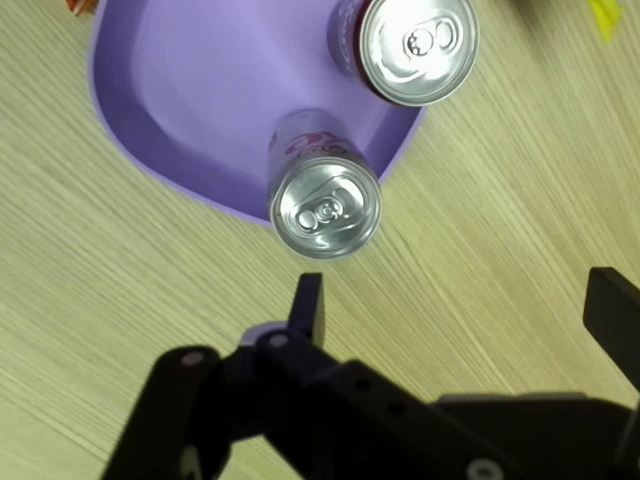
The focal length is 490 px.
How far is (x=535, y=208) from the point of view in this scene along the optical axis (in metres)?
0.365

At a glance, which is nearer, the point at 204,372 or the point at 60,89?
the point at 204,372

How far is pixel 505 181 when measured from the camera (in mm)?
353

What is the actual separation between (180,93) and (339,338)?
220 mm

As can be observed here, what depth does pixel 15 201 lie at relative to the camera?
13.21 inches

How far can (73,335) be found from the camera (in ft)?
1.251

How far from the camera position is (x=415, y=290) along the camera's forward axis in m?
0.388

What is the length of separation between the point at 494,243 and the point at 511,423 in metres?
0.308

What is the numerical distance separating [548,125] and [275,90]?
193mm

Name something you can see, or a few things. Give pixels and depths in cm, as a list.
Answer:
- red can (418, 50): 20.3 cm
- silver can (325, 209): 23.3 cm
- purple plate (199, 87): 31.0 cm

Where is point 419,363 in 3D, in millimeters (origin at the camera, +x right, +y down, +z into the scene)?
(87, 107, 420)

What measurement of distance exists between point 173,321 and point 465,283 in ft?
0.757

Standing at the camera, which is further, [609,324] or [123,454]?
[609,324]

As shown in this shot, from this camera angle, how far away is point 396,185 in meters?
0.348

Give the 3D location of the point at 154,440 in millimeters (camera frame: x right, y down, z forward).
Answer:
(-29, 35, 88)

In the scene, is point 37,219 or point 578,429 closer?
point 578,429

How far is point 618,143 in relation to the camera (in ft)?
1.137

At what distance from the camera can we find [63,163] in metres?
0.327
